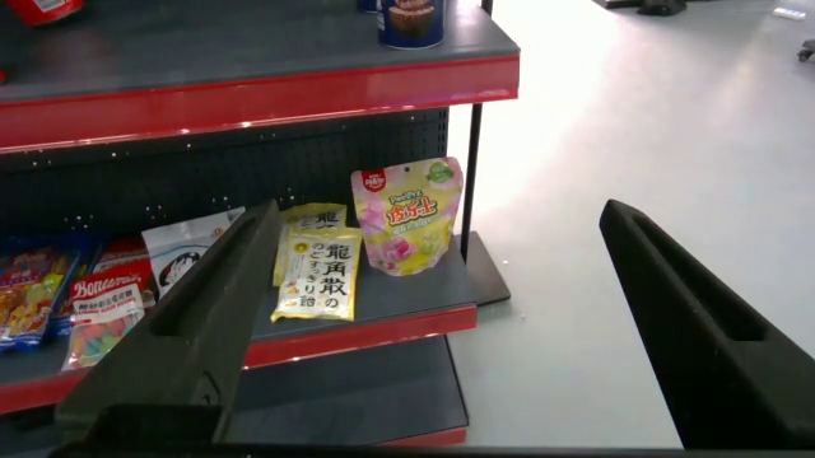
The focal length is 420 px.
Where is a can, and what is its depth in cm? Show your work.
Position in the image: (400, 20)
Edges: (378, 24), (443, 24)
Size in pixels = 443 − 378 = 65 px
Physical size ≈ 6.1 cm
Distance from the camera = focal length × physical size ÷ size in pixels = 420 × 6.1 ÷ 65 = 39.4 cm
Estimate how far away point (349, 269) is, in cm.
73.2
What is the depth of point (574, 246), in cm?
157.7
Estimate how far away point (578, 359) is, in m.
1.276
